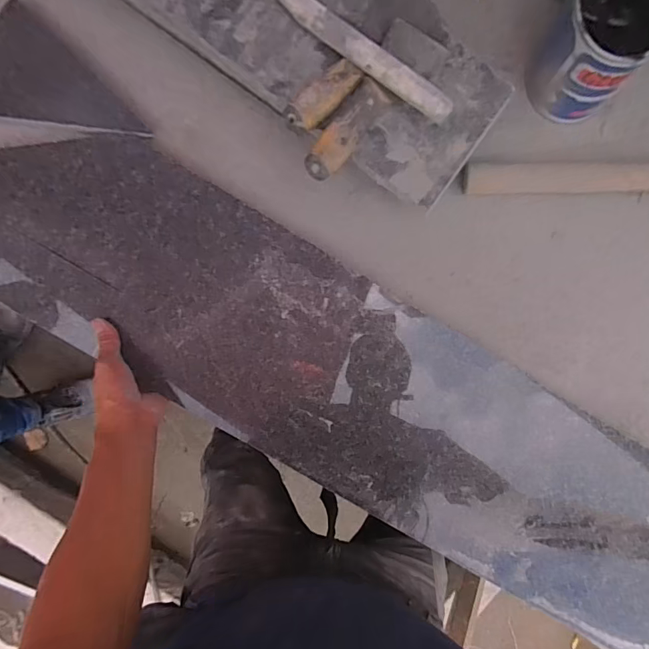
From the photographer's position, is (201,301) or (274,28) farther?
(201,301)

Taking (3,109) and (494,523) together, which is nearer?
(494,523)

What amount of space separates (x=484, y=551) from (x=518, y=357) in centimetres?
26.3

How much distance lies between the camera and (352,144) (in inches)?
18.79

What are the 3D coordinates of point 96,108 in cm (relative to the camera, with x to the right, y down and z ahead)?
(-26.6, -24.6, 59.5)

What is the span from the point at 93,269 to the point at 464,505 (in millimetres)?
557

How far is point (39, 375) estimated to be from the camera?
4.818 feet

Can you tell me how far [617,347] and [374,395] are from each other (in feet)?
1.046

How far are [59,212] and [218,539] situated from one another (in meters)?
0.458

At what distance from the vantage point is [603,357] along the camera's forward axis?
0.538 metres

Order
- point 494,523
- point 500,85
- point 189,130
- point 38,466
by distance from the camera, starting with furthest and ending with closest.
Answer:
point 38,466 → point 189,130 → point 494,523 → point 500,85

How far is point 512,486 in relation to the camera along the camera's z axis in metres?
0.525

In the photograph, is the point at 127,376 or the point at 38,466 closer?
the point at 127,376

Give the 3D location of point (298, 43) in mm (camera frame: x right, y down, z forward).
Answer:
(-22, -273, 497)

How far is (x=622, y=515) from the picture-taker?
1.681 feet

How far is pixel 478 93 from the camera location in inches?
18.89

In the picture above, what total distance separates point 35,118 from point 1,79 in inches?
2.04

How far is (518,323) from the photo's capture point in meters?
0.551

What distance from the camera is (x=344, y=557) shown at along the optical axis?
567 mm

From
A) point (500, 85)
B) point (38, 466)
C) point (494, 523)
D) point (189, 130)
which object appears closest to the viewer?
point (500, 85)

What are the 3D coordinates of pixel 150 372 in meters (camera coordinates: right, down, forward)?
(-0.218, 0.068, 0.571)

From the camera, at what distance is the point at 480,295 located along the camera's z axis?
0.560 metres

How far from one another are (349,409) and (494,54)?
456 mm
